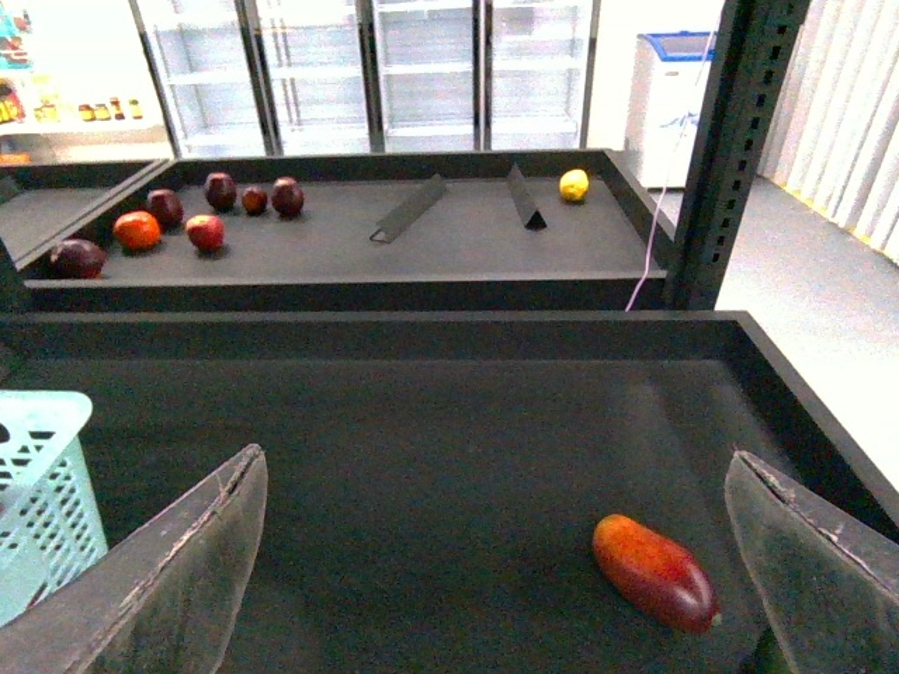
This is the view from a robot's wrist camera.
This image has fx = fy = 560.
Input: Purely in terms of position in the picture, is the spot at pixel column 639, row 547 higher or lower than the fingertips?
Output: lower
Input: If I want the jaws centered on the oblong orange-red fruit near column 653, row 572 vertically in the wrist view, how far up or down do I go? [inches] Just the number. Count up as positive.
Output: -13.3
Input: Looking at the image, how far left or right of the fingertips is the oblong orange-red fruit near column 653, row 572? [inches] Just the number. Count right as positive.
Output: +6.5
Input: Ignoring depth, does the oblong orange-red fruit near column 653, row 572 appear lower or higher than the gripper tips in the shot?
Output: lower
